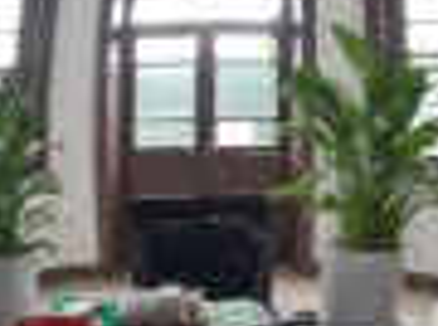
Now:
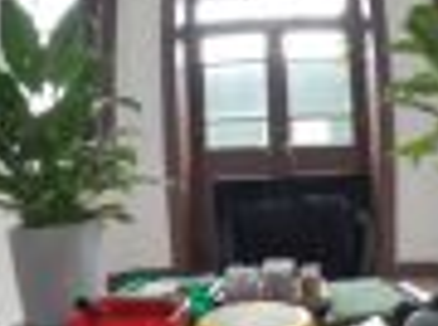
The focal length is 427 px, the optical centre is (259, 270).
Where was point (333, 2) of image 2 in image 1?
[267, 6]
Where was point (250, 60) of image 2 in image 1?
[182, 61]
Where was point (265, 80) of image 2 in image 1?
[195, 81]
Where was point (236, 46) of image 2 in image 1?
[169, 47]
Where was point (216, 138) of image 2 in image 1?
[144, 138]
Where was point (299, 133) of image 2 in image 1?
[224, 134]
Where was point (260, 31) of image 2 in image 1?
[193, 33]
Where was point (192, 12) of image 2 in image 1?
[129, 12]
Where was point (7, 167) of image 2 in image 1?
out of view
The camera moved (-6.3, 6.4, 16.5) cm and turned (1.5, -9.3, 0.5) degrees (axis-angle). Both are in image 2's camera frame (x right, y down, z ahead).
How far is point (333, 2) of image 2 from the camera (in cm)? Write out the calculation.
In image 1: (267, 6)
Lens distortion: too large to triangulate
Estimated depth ≈ 316.3 cm
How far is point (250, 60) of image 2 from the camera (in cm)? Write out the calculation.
In image 1: (182, 61)
Lens distortion: too large to triangulate
Estimated depth ≈ 336.3 cm
